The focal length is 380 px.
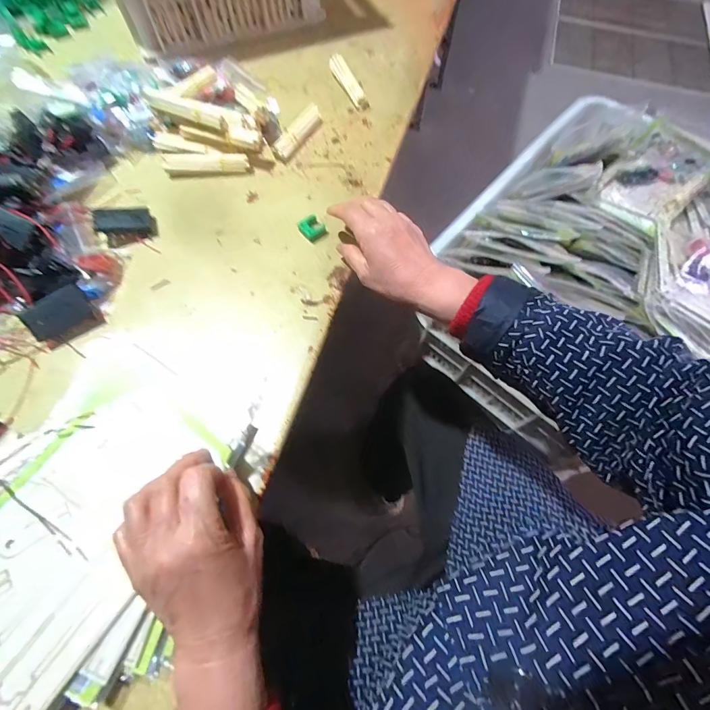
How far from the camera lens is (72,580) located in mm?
277

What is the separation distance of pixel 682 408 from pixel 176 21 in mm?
780

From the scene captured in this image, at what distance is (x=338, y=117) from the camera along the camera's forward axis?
1.753 ft

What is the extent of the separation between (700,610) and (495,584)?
0.095 meters

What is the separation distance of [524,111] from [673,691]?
2007 mm

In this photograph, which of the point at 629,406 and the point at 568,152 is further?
the point at 568,152

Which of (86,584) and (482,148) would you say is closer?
(86,584)

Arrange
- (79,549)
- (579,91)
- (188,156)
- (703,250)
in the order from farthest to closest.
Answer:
1. (579,91)
2. (703,250)
3. (188,156)
4. (79,549)

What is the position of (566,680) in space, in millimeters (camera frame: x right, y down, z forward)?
(104, 160, 186)

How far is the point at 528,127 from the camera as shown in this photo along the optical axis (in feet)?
5.338

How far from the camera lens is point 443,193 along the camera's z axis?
1.664 metres

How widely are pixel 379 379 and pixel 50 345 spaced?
0.639 metres

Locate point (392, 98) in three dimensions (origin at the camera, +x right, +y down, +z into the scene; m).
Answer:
(0.055, -0.374, 0.552)

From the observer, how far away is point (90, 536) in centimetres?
28.9

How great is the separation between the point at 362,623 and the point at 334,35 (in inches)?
33.58

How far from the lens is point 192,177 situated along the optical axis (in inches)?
18.77

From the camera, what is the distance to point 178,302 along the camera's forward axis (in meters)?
0.400

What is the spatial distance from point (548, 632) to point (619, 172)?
744 mm

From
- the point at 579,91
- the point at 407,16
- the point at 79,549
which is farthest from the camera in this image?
the point at 579,91

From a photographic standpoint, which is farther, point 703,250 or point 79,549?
point 703,250

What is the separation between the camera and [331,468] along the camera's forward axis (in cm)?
89.9

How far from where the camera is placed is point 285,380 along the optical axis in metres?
0.365

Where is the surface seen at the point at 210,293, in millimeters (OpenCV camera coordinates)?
(-156, -66, 407)
